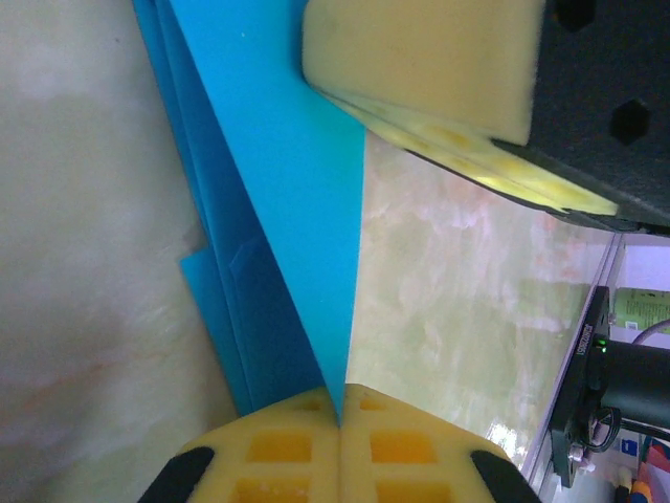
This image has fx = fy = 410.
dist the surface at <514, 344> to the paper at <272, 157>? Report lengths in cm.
Approx. 19.3 centimetres
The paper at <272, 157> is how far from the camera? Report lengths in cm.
Approx. 7.0 centimetres
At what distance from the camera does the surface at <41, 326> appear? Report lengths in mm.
Approx. 55 millimetres
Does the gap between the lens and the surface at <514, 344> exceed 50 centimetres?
No
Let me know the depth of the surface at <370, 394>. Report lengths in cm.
Approx. 8.4 centimetres
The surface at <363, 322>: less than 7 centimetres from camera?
No
